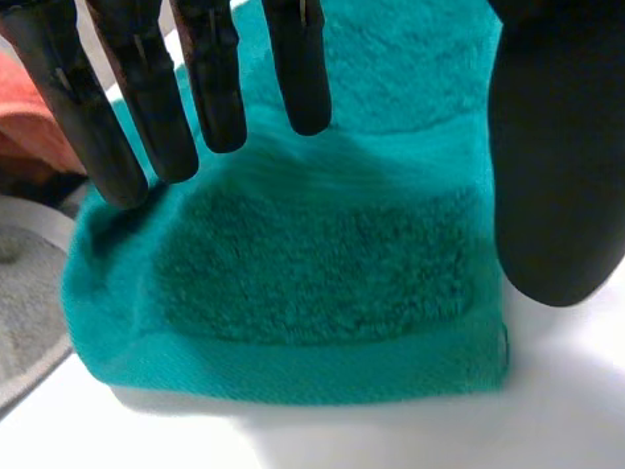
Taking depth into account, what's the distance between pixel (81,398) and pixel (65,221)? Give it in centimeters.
11.9 centimeters
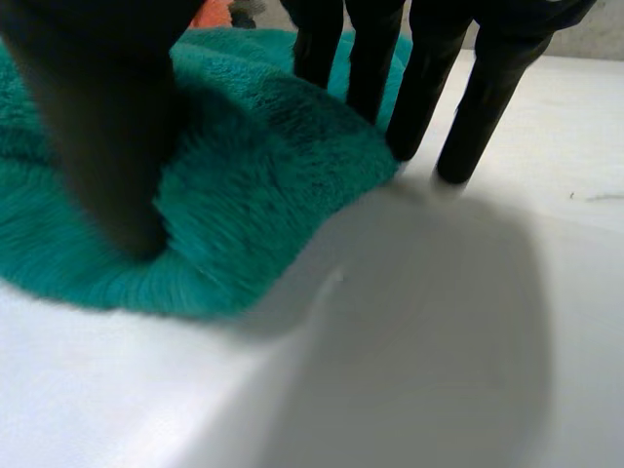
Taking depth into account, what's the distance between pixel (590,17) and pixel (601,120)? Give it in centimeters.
38.5 centimeters
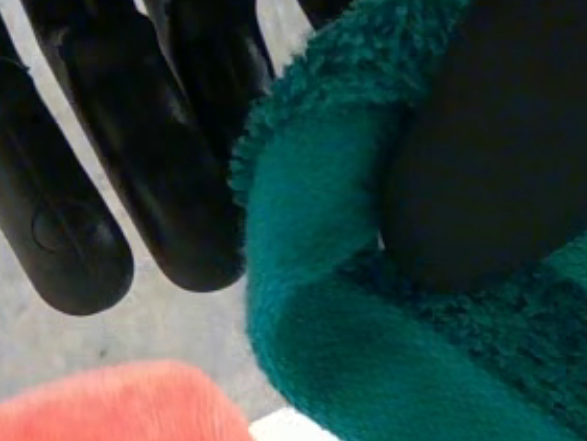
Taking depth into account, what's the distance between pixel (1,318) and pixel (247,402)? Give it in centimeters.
19.4 centimeters
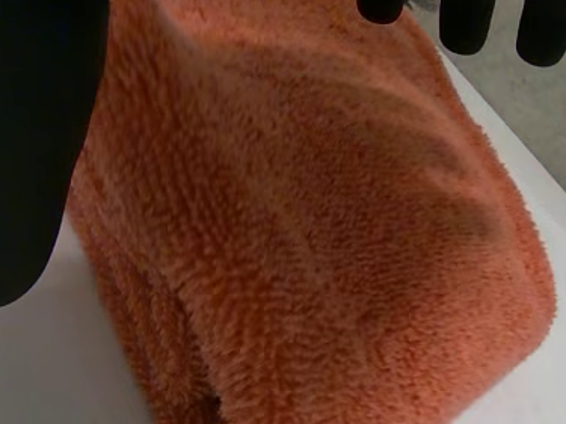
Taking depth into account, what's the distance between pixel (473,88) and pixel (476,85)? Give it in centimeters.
1.7 centimeters
